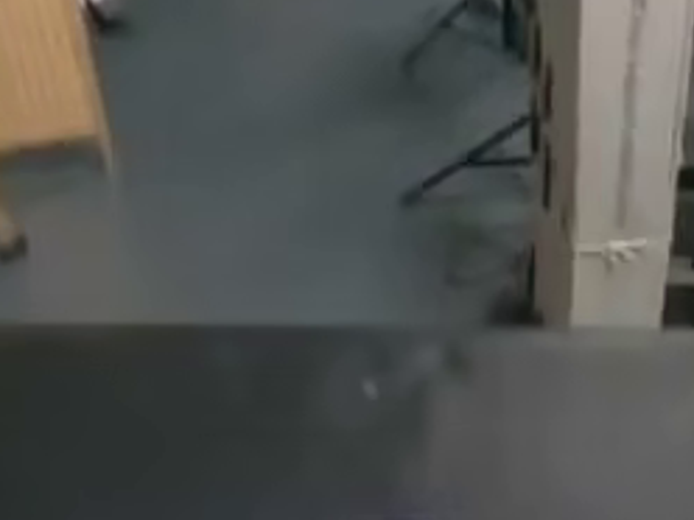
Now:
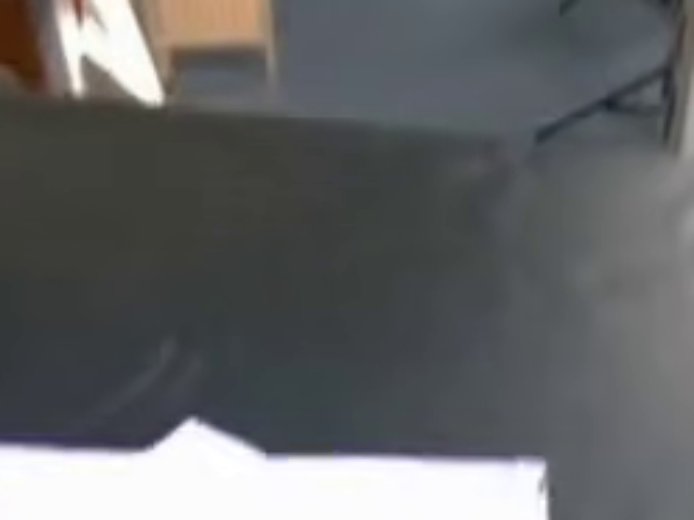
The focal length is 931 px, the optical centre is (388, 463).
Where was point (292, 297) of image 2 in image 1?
out of view
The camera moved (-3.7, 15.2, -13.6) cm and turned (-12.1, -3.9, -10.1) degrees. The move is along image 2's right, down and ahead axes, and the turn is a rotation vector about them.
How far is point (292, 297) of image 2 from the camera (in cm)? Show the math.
Match in image 1: out of view, so can't triangulate
Estimated depth: about 37.9 cm
